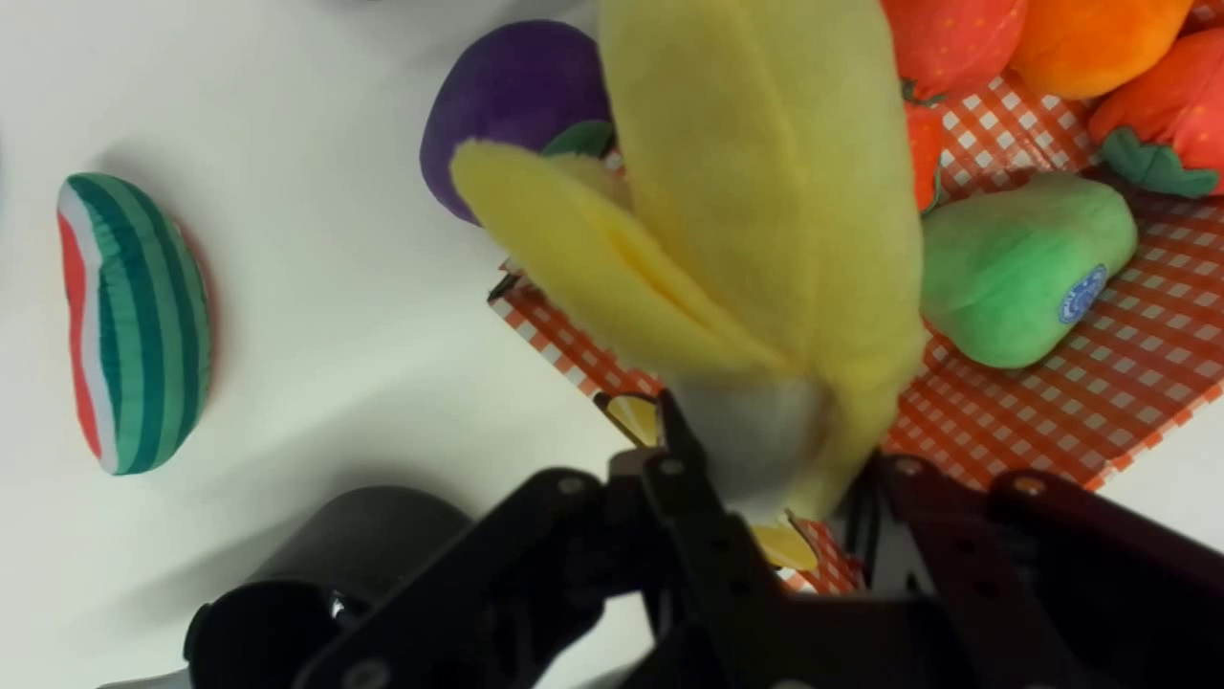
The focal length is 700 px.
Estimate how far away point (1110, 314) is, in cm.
25.8
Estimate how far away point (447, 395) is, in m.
0.33
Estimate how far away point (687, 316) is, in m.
0.13
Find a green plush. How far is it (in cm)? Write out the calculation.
Location: (1034, 268)
Edge pixels: (1004, 192), (1054, 345)
Apparent size = √((1054 − 1004)² + (345 − 192)²) = 161 px
Actual size ≈ 5.8 cm
Distance = focal length × actual size / apparent size = 700 × 5.8 / 161 = 25.2 cm
